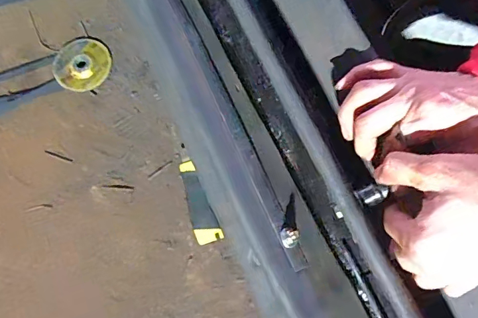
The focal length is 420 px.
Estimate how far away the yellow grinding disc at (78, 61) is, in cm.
71.4
